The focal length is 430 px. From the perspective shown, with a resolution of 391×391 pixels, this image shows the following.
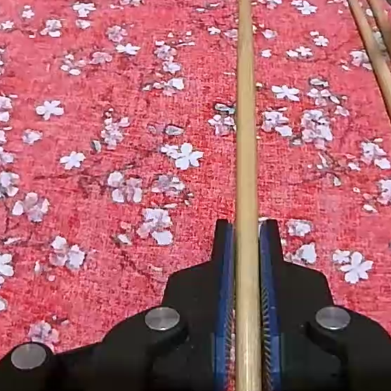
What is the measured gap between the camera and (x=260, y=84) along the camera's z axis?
0.169 meters

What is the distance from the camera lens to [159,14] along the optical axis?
19.2 cm

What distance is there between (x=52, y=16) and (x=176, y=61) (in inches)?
2.85

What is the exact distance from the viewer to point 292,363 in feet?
0.228

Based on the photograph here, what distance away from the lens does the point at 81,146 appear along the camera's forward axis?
153mm

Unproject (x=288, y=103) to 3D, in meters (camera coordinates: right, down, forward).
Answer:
(0.036, -0.036, 0.164)

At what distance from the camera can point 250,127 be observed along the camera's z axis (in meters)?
0.153

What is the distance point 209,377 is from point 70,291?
0.071 m

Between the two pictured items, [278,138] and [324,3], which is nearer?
[278,138]

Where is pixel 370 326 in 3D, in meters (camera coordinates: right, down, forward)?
(0.031, 0.025, 0.073)

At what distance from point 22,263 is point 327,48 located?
15.3 cm

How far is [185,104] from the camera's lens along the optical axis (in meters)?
0.163

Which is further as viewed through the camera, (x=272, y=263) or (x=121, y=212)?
(x=121, y=212)

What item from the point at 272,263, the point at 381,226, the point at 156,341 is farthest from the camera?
the point at 381,226

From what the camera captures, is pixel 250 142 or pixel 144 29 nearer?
pixel 250 142

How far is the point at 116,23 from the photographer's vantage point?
189 millimetres

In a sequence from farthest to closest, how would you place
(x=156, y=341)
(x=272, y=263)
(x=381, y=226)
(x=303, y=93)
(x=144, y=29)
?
(x=144, y=29) > (x=303, y=93) > (x=381, y=226) > (x=272, y=263) > (x=156, y=341)

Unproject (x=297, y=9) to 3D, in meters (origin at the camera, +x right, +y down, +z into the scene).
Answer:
(0.050, -0.092, 0.196)

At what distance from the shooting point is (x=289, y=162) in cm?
15.0

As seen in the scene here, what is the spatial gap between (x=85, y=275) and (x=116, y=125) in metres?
0.058

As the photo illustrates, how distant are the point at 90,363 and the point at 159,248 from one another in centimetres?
6.2

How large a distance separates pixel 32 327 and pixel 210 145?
0.284 feet

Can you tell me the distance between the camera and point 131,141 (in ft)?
0.506
